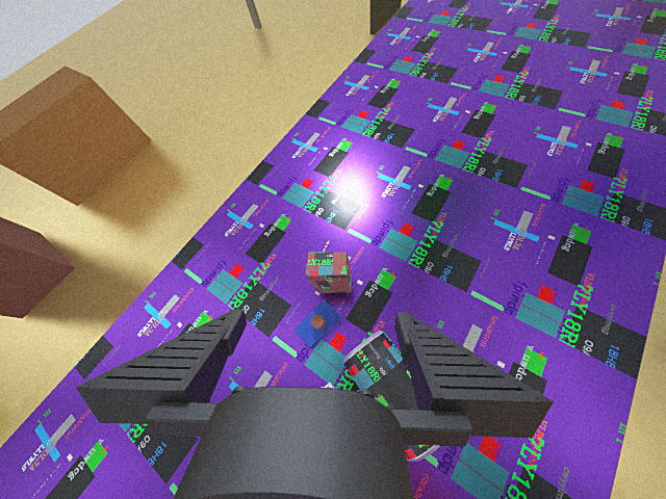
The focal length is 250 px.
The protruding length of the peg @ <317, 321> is 18 millimeters.
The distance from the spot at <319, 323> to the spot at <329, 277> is 69 millimeters.
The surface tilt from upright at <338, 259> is 90 deg.
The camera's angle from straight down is 26 deg.
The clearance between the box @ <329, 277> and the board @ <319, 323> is 15 millimeters.
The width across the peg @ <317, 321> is 17 millimeters.
